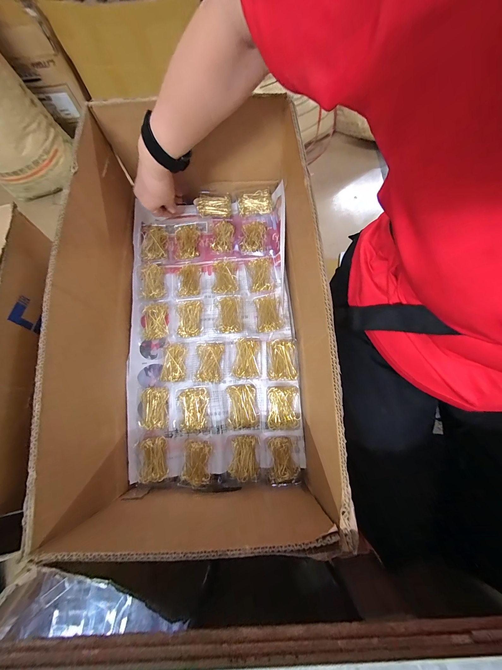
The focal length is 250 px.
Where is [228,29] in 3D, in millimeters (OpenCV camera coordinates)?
(-20, -272, 222)

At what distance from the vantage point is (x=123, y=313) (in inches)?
18.36

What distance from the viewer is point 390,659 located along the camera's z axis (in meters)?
0.168

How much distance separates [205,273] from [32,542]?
0.445 m

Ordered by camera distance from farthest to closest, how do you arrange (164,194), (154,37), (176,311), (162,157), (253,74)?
(154,37) → (176,311) → (164,194) → (162,157) → (253,74)

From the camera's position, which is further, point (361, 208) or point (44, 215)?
point (44, 215)

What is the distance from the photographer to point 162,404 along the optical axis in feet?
1.459

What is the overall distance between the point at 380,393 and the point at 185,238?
0.452 m

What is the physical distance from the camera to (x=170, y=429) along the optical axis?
1.449 ft

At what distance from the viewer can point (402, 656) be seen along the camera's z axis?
16.8 centimetres

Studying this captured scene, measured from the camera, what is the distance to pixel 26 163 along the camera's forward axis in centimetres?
103.7

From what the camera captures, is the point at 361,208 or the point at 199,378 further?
the point at 361,208

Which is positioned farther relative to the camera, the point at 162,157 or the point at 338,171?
the point at 338,171

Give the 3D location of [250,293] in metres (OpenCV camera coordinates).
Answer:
(0.000, -0.084, 0.502)

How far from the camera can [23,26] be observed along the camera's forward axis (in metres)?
0.919

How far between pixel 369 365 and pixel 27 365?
51.8 cm

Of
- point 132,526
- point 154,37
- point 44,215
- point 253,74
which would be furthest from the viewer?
point 44,215

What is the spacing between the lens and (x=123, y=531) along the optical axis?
27.9cm

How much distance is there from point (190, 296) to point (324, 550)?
0.419 m

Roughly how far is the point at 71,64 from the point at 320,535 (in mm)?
1756

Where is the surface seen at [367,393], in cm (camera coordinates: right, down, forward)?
(17.1, 8.6, 36.8)

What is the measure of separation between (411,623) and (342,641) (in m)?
0.054

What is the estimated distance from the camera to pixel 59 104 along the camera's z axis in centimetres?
117.8
